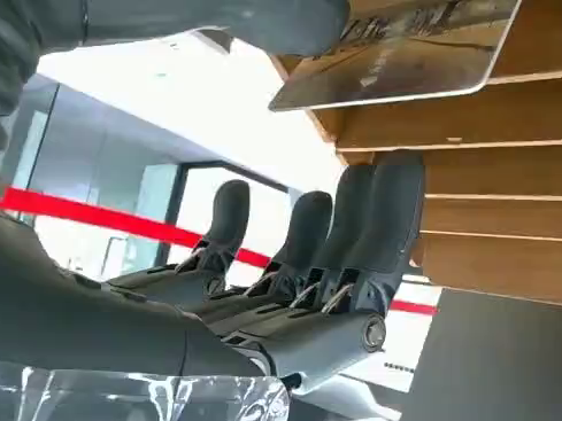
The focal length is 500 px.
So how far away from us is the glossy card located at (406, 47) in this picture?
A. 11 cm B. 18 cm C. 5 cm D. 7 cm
A
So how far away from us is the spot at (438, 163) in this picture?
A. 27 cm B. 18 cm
B
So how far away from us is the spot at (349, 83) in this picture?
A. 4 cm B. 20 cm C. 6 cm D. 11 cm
D
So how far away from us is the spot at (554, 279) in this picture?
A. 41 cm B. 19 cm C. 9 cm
B
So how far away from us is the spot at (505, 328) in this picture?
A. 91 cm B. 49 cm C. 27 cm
C
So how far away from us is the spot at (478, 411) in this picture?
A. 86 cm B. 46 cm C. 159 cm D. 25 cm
D
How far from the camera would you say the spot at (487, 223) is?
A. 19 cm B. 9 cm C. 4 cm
A
